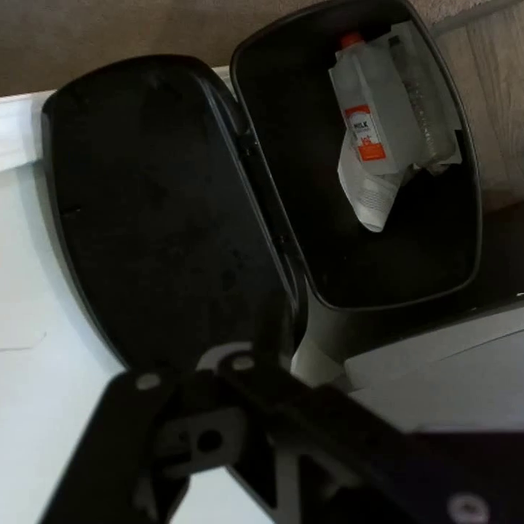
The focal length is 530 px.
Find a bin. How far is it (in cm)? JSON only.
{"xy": [205, 217], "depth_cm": 66.1}
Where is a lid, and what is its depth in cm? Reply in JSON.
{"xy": [182, 271], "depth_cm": 61.9}
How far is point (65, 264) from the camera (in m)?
0.492
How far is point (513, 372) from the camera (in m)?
0.691
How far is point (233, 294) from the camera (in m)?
0.687
